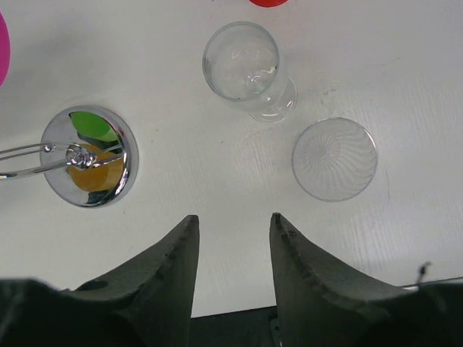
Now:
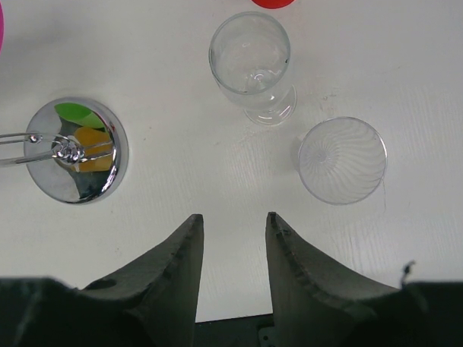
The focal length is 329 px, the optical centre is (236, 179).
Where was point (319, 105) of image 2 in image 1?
[320, 100]
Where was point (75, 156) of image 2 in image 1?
[88, 162]
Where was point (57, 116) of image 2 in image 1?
[68, 125]
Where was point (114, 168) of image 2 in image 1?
[125, 170]
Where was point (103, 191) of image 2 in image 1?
[116, 194]
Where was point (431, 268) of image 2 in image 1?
[437, 257]
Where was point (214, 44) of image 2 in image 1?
[208, 54]
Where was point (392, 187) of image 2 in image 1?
[396, 178]
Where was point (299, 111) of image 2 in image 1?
[301, 107]
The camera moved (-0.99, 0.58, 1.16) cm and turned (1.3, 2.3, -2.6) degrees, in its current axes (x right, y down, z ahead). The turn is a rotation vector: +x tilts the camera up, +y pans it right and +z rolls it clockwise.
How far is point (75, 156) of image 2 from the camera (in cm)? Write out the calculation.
Match in image 1: (88, 162)
Lens distortion: small
With the camera's turn undone = (88, 162) rotated by (-1.3, -2.3, 2.6) degrees = (73, 162)
Disparity in y = 162 − 156 = 6 px, too small to triangulate
Estimated depth ≈ 43.3 cm
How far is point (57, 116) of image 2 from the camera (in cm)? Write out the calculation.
Match in image 1: (68, 125)
Lens distortion: small
With the camera's turn undone = (68, 125) rotated by (-1.3, -2.3, 2.6) degrees = (54, 124)
Disparity in y = 124 − 116 = 8 px, too small to triangulate
Estimated depth ≈ 43.5 cm
